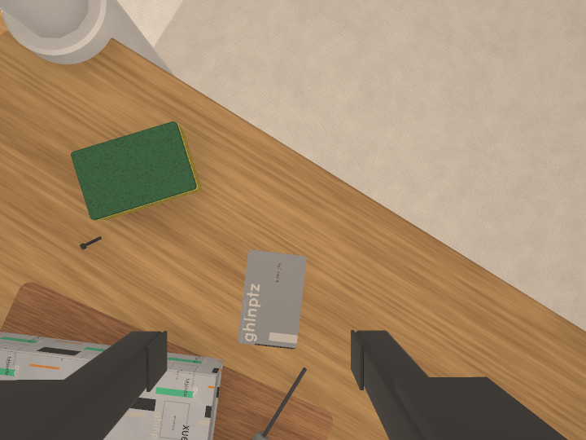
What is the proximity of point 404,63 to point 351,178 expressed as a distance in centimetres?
39.6

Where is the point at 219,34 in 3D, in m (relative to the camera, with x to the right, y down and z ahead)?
(-0.227, -0.571, 1.077)

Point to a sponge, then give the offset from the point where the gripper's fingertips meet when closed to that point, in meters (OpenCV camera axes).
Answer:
(136,171), offset (-0.119, -0.091, 0.160)

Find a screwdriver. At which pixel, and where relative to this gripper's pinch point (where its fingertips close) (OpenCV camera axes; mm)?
[264,434], offset (-13, 140, 176)

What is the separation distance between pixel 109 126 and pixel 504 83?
1186 mm

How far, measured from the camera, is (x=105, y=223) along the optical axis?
1.045ft

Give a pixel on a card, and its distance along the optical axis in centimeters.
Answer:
[272, 299], 32.0 centimeters

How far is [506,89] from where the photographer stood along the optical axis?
1.09 m

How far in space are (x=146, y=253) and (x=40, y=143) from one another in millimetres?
139

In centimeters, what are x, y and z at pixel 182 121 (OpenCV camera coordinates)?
(-10.1, -9.0, 32.0)

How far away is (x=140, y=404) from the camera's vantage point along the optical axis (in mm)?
284

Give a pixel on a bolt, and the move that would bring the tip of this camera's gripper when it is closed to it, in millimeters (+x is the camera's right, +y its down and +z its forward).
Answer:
[89,243], offset (-170, -29, 179)

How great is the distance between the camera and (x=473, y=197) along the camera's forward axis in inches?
42.95

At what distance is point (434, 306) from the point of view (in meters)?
0.32

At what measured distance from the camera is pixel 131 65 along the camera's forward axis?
0.32 meters

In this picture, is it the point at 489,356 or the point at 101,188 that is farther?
the point at 489,356

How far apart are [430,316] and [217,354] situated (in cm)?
19.9

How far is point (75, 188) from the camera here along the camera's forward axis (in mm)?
318

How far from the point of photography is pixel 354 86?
108.5 cm

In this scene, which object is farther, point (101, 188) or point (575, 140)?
point (575, 140)
